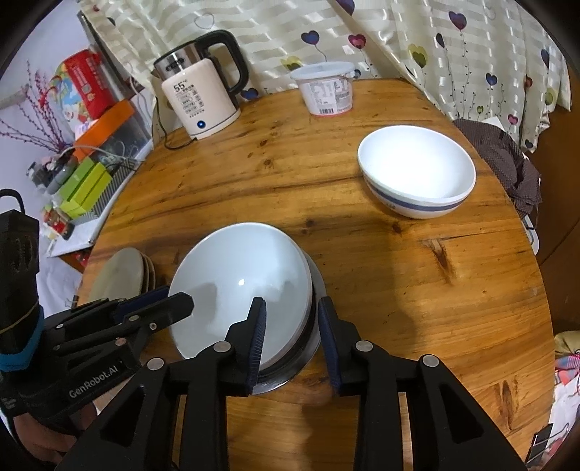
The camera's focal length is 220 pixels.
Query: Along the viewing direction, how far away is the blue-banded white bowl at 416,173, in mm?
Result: Around 195 mm.
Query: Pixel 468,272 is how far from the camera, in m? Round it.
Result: Estimated at 0.15 m.
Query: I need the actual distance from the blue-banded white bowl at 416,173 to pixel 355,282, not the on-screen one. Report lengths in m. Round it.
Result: roughly 0.13 m
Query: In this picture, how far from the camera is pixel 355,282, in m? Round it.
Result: About 0.18 m.
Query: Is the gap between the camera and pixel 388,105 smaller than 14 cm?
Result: nope
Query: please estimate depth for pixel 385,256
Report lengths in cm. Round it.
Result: Roughly 19 cm from the viewpoint.
